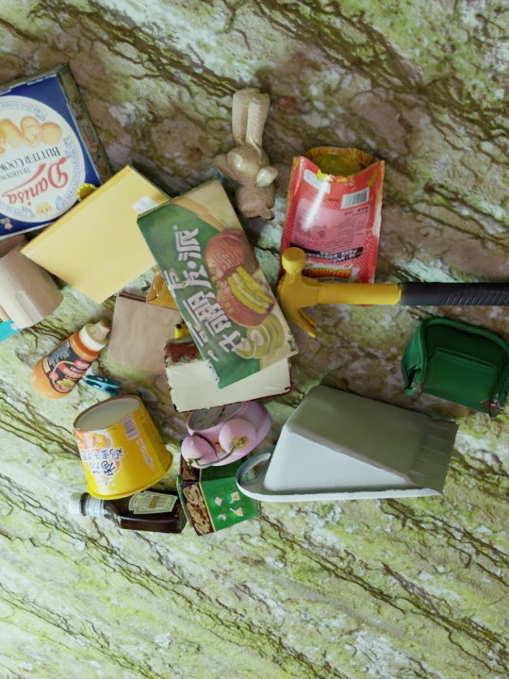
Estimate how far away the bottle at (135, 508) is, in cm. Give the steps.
Edges: (71, 504), (184, 514)
Physical span ~ 18.1 cm
Span in pixels = sqrt((184 - 71)**2 + (514 - 504)**2) = 113 px
Focal length ~ 860 px
Depth = focal length * physical span / span in pixels = 860 * 18.1 / 113 = 137.8 cm
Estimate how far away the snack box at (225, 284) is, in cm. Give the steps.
Edges: (175, 196), (259, 371)
Physical span ~ 24.0 cm
Span in pixels = sqrt((259 - 175)**2 + (371 - 196)**2) = 194 px
Depth = focal length * physical span / span in pixels = 860 * 24.0 / 194 = 106.4 cm
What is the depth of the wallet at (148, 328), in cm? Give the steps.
Edges: (144, 297), (125, 368)
Physical span ~ 10.4 cm
Span in pixels = sqrt((144 - 125)**2 + (368 - 297)**2) = 73 px
Depth = focal length * physical span / span in pixels = 860 * 10.4 / 73 = 122.5 cm
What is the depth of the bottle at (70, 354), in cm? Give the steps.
Edges: (35, 388), (110, 329)
Physical span ~ 14.0 cm
Span in pixels = sqrt((110 - 35)**2 + (388 - 329)**2) = 95 px
Depth = focal length * physical span / span in pixels = 860 * 14.0 / 95 = 126.7 cm
